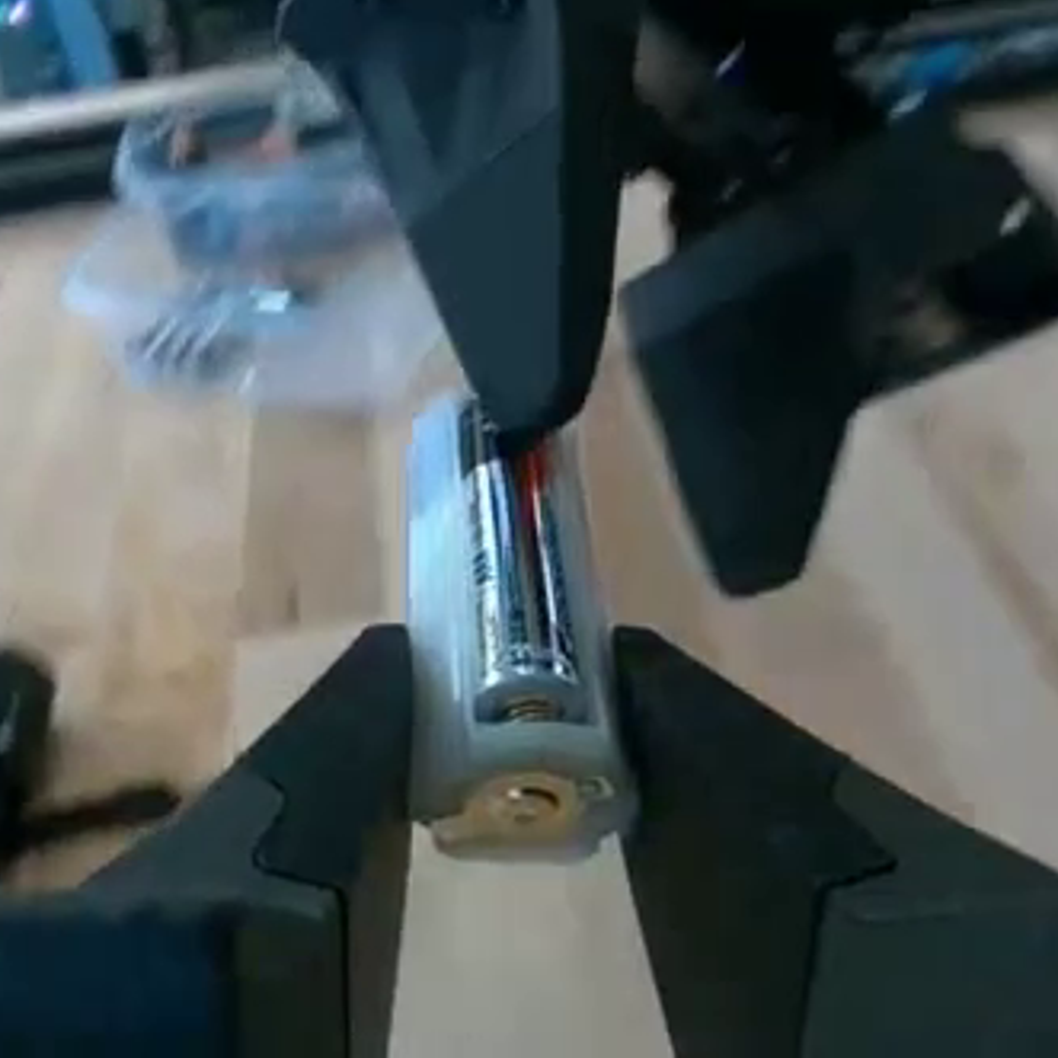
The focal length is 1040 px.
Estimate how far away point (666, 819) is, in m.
0.086
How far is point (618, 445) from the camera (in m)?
0.342
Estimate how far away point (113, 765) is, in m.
0.275
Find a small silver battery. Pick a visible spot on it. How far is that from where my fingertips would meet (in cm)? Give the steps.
Where the fingertips would meet: at (515, 670), depth: about 11.0 cm
Small silver battery: at (503, 628), depth: about 9.2 cm
Ahead = object depth - fingertip depth = 9.2 - 11.0 = -1.8 cm
Right of the fingertips: about -0.3 cm
Down from the fingertips: about -0.7 cm
Straight-line distance = sqrt(ahead^2 + right^2 + down^2) = sqrt((-1.8)^2 + (-0.3)^2 + (-0.7)^2) = 2.0 cm
